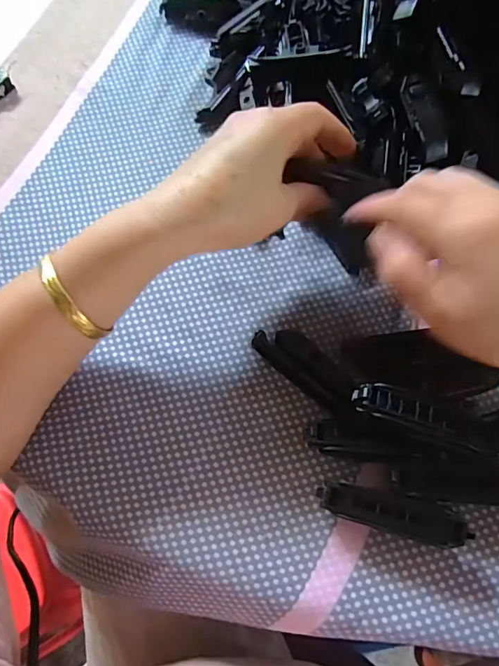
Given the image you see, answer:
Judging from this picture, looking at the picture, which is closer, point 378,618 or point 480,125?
point 378,618

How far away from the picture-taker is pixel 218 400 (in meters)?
0.290

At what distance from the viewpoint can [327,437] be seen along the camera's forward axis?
262 mm

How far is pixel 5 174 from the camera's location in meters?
0.345

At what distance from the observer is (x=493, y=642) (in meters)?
0.248

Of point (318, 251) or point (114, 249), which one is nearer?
point (114, 249)

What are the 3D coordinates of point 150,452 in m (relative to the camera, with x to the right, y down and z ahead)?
(-0.062, 0.074, 0.278)

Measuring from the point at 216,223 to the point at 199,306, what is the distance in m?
0.092

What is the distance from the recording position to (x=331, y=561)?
260mm

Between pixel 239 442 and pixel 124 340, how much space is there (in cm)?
10.3

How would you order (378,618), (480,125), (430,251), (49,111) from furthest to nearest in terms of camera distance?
(49,111), (480,125), (378,618), (430,251)

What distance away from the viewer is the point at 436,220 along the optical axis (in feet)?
0.715

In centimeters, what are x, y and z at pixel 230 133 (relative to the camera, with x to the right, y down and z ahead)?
(-1.0, -10.2, 23.5)

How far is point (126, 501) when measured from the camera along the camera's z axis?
0.268m

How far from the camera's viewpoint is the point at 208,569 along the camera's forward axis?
0.257 meters

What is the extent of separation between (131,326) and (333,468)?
16.0 cm

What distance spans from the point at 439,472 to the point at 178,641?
0.802 ft

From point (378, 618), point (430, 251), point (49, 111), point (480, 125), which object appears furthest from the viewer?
point (49, 111)

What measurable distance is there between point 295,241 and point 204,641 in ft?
1.052

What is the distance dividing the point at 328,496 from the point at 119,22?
42.9 cm

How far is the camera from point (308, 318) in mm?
311

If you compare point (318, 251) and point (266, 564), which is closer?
point (266, 564)

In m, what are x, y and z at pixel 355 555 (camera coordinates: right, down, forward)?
(0.060, 0.128, 0.261)
